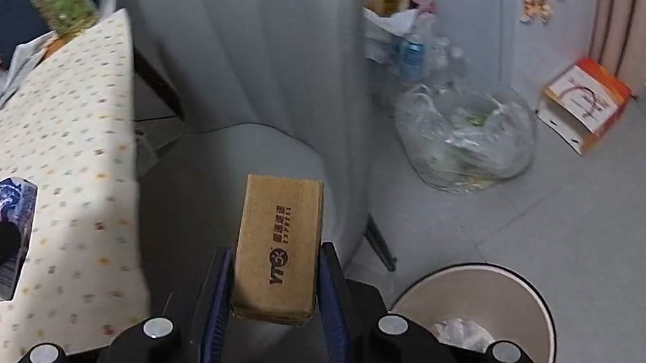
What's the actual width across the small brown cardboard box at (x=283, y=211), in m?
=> Around 0.025 meters, I'd say.
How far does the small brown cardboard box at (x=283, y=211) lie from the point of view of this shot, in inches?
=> Maybe 4.8 inches.
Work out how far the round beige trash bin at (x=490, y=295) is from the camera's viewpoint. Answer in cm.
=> Around 47.5 centimeters.
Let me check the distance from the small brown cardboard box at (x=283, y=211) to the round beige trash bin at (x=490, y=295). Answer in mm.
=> Roughly 514 millimeters.
